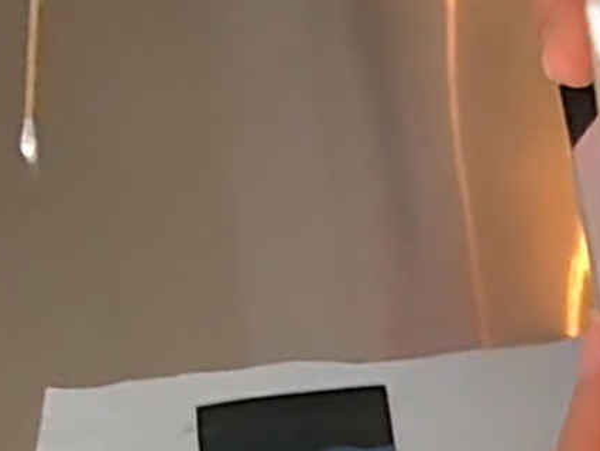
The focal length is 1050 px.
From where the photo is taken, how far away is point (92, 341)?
36.1 cm

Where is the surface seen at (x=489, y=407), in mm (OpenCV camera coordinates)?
(59, 57, 320)

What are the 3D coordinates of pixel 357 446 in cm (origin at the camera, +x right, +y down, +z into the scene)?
(1.8, 6.8, 31.9)

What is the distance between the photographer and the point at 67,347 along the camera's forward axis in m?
0.35

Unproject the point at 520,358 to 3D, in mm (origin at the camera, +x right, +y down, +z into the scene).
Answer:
(69, 42, 324)

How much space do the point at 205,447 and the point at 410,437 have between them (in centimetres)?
6.3

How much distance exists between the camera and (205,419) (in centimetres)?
32.1

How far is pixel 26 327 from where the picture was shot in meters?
0.35

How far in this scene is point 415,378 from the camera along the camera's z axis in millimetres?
325

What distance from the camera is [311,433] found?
32.0 cm

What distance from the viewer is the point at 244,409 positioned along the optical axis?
0.32 m

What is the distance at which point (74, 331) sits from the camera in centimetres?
35.9

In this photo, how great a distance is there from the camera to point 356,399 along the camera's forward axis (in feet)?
1.06
